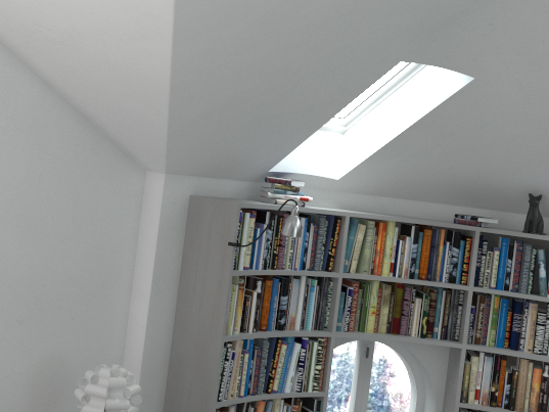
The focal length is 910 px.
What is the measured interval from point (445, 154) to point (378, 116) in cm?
50

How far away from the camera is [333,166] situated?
6.01m

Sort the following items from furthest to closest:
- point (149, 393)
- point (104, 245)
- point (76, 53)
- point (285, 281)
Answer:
point (285, 281)
point (149, 393)
point (104, 245)
point (76, 53)

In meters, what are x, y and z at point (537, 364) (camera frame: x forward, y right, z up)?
(6.27, 1.74, -1.04)

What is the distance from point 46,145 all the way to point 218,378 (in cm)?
172

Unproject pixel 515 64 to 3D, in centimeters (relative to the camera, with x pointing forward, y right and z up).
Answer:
(506, 132, 78)

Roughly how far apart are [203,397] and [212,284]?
64 cm

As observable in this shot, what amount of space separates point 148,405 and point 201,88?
208 centimetres

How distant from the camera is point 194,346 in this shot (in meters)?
5.31

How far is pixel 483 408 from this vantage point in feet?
20.1

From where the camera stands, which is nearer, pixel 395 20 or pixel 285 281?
pixel 395 20

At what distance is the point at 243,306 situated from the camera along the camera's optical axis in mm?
5457

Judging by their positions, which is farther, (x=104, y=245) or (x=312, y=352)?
(x=312, y=352)

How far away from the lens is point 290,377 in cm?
574

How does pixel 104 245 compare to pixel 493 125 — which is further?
pixel 493 125

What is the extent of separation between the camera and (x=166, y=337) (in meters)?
5.33

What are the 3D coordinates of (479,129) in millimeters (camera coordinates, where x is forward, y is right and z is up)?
(5610, 1246, 471)

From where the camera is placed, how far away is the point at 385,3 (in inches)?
158

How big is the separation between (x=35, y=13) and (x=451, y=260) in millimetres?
3486

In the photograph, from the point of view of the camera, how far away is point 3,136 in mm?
4151

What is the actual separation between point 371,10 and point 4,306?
221 centimetres

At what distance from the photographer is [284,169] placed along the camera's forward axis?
5.78 m

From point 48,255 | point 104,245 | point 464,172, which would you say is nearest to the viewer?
point 48,255
